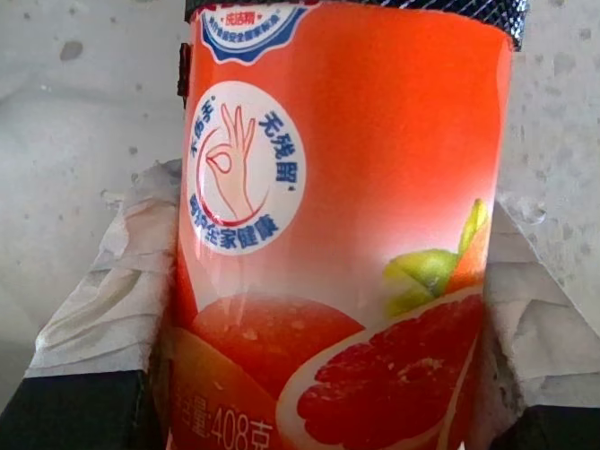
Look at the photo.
distance from camera to the spot at (x=273, y=123): 8.6 centimeters.
the orange dish-soap bottle at (x=343, y=239) camera distance: 8.8 centimeters.
measured depth of the spot at (x=401, y=356): 9.3 centimeters.
straight-line distance the orange dish-soap bottle at (x=343, y=239) to the spot at (x=126, y=416): 4.0 centimeters.
the spot at (x=236, y=12) z distance from camera: 8.7 centimeters.
the spot at (x=71, y=406) to the spot at (x=338, y=76) straight line: 6.0 centimeters.
